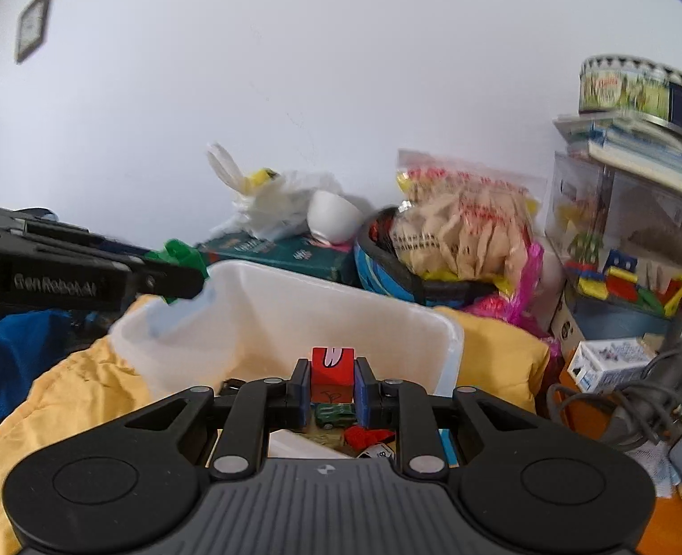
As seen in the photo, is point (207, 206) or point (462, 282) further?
point (207, 206)

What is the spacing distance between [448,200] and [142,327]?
42.0 centimetres

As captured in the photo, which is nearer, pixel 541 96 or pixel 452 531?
pixel 452 531

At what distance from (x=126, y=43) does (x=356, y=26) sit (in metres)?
0.606

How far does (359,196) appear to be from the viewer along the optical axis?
62.2 centimetres

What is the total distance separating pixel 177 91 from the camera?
24.00 inches

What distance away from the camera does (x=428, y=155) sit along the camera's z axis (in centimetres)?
54.6

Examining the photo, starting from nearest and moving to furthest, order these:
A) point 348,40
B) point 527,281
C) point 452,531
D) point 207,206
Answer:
point 452,531
point 527,281
point 348,40
point 207,206

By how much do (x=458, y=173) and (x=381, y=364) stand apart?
355 millimetres

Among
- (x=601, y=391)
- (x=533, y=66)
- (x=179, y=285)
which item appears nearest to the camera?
(x=179, y=285)

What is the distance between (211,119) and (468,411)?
2.416 feet

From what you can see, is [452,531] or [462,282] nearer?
[452,531]

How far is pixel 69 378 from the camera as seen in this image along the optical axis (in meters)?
0.305

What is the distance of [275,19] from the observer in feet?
1.646

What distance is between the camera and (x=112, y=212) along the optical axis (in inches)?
32.18

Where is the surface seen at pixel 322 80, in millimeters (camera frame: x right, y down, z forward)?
(-31, -366, 542)

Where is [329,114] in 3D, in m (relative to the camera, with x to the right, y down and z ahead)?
(-0.020, -0.304, 0.569)

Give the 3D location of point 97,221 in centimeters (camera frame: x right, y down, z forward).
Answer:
(-77.5, -18.9, 84.9)

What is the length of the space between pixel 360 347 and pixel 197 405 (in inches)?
10.33

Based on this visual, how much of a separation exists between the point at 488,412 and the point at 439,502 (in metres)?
0.045

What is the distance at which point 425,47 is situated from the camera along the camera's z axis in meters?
0.469

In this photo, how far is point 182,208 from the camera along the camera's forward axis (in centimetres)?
74.6

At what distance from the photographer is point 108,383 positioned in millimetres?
310
